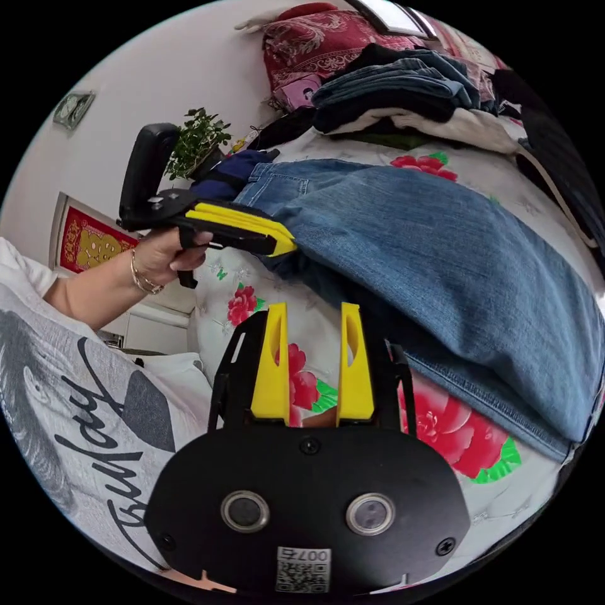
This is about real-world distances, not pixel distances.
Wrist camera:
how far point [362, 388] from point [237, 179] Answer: 74.1 centimeters
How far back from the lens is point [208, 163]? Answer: 66.9 centimeters
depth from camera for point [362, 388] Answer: 6.6 centimeters
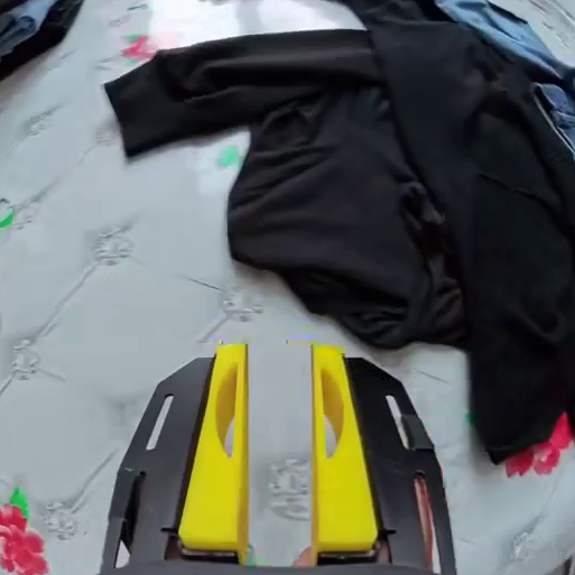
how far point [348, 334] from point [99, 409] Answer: 23.7 centimeters
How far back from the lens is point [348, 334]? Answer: 28.2 centimeters
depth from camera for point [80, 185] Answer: 30.3 centimeters
